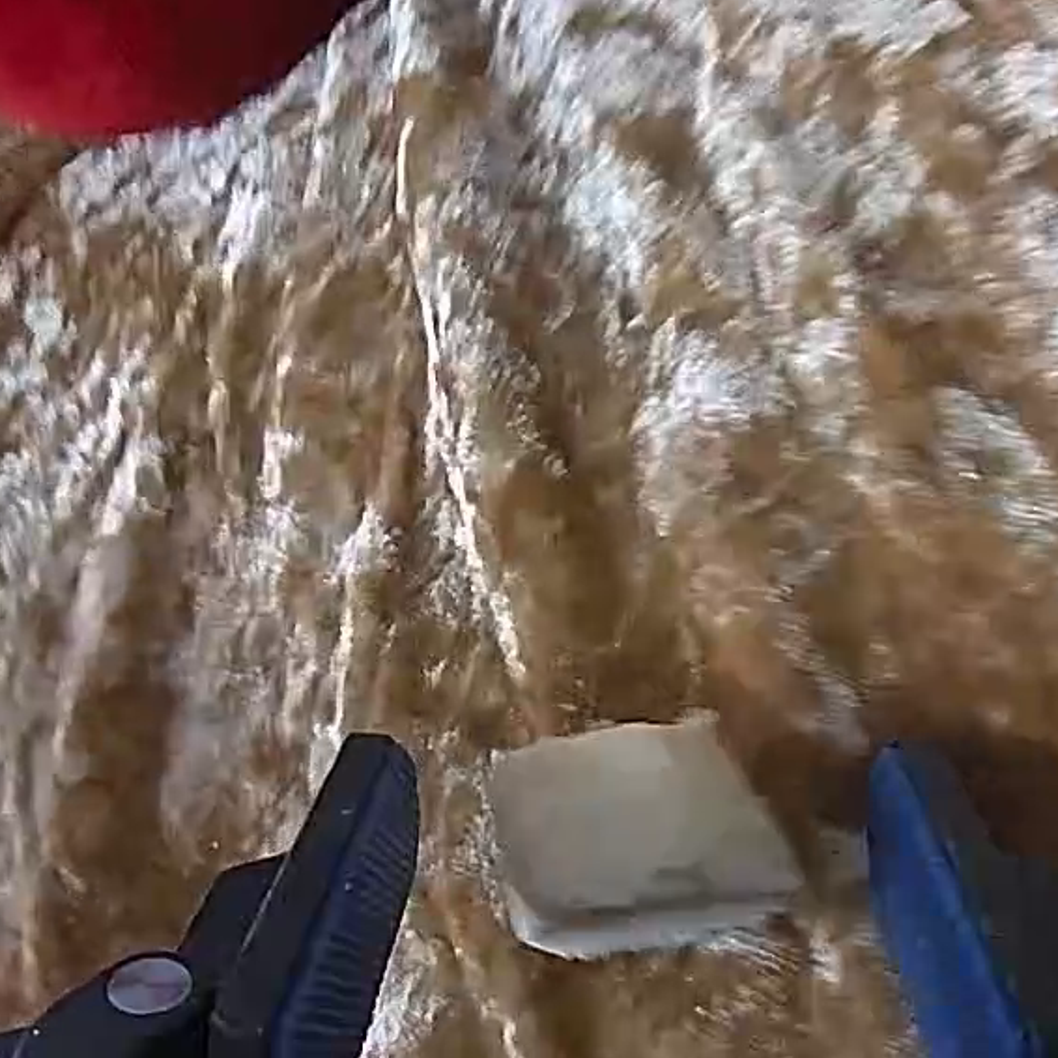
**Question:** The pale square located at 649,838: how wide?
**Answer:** 1.1 inches

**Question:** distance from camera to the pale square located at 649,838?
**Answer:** 4.3 inches

